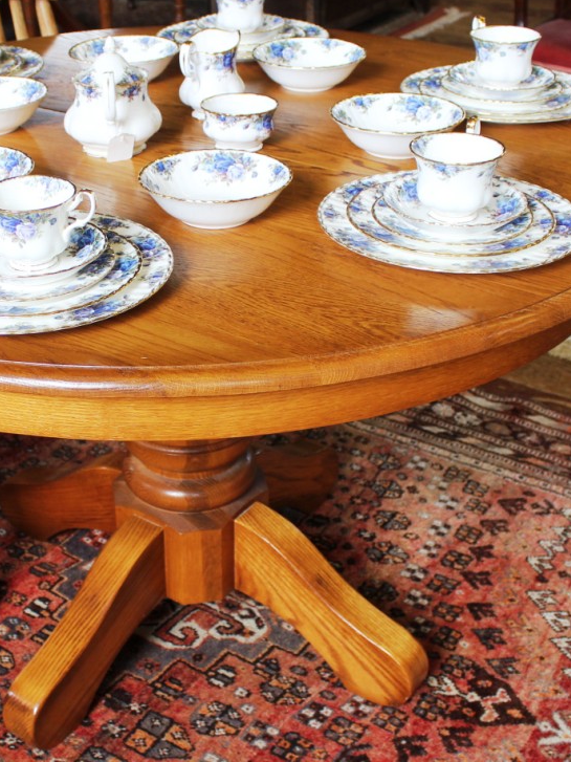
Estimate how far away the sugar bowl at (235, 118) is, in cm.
144.0
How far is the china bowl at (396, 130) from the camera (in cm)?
147.3
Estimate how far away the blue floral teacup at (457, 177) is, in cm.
120.8
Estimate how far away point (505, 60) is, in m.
1.600
